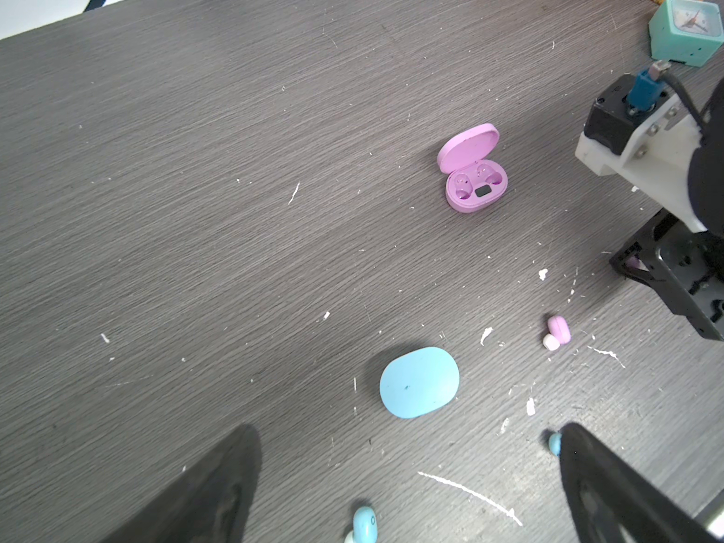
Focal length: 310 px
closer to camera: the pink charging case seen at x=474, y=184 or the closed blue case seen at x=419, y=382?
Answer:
The nearer one is the closed blue case.
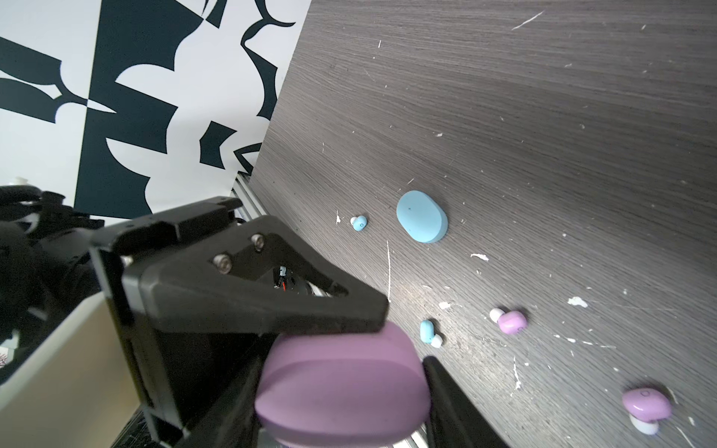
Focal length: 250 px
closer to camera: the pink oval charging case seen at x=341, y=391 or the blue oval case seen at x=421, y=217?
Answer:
The nearer one is the pink oval charging case.
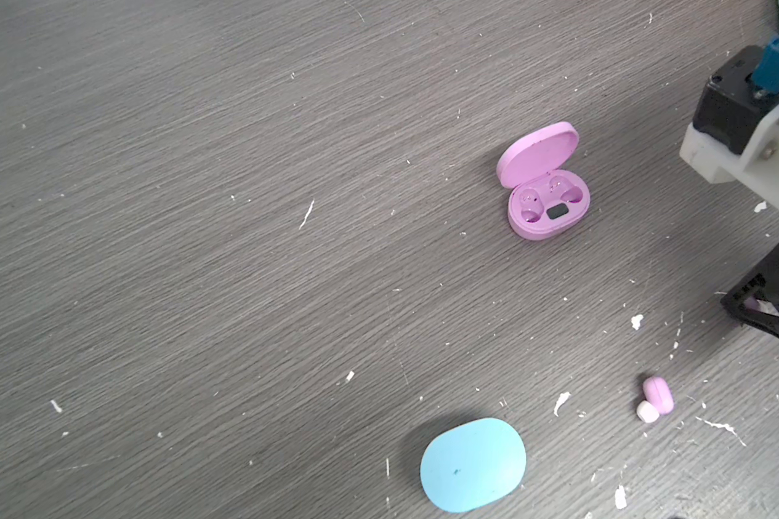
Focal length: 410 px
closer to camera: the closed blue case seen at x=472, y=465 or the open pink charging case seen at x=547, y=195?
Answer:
The nearer one is the closed blue case.
